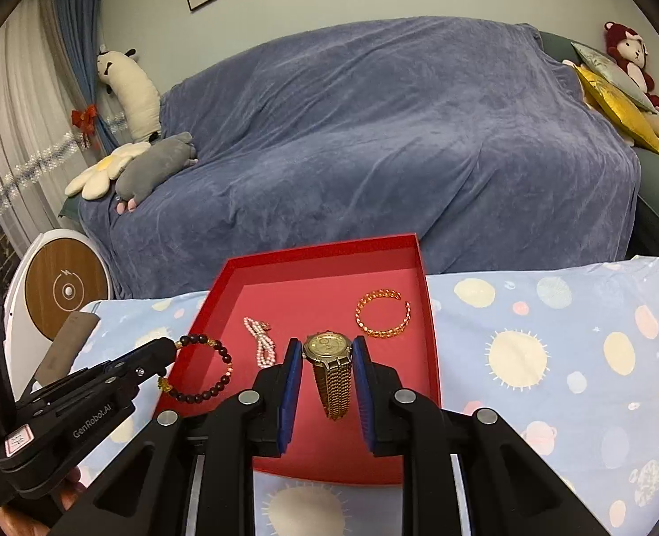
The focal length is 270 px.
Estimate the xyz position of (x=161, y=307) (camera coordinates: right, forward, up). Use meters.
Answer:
(-0.266, 0.371, -0.062)

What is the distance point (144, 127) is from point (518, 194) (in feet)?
6.259

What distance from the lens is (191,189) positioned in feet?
2.704

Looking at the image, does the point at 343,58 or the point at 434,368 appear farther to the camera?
the point at 343,58

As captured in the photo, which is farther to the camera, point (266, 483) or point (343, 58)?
point (343, 58)

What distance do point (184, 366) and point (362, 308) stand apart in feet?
0.655

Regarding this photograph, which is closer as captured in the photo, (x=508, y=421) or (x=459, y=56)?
(x=508, y=421)

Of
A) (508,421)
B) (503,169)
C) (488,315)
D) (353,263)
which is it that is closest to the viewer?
(508,421)

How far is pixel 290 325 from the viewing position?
11.77 inches

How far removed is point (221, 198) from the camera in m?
0.766

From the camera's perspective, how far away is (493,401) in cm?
17.8

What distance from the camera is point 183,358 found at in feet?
0.791

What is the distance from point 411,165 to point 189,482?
694 mm

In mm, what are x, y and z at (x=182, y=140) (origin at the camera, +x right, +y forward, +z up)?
(-687, 1048, 601)

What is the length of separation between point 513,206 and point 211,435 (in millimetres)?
764

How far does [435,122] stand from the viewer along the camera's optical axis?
74.1 cm

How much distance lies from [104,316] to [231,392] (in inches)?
15.33

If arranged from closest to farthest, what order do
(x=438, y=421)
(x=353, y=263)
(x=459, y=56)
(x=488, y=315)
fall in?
(x=438, y=421)
(x=488, y=315)
(x=353, y=263)
(x=459, y=56)

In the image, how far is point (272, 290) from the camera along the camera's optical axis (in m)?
0.350

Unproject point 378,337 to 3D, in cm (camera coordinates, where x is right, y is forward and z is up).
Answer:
(4.8, 25.8, -6.8)

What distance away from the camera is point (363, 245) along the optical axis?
30.4cm

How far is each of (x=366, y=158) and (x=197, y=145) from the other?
0.967m

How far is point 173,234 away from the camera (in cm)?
83.6
